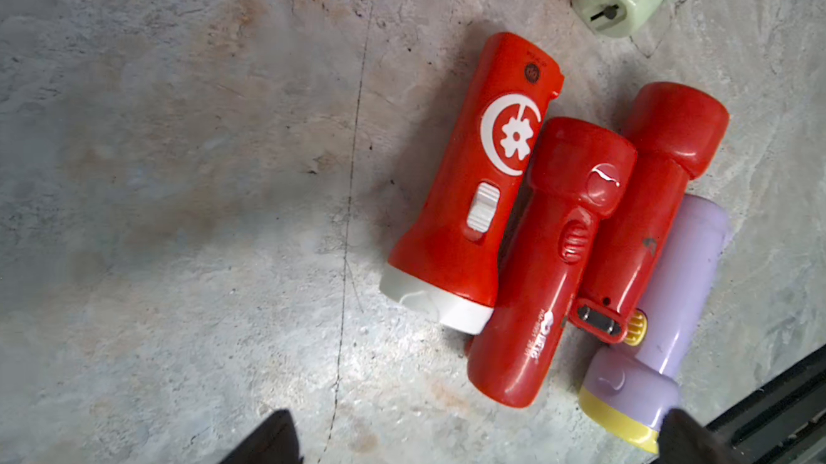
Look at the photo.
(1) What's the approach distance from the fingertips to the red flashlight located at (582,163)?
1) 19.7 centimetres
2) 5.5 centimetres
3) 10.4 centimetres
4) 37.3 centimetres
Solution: 3
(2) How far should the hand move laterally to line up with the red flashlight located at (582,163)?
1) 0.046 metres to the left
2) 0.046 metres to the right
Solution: 2
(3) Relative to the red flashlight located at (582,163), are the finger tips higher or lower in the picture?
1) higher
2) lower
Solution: 2
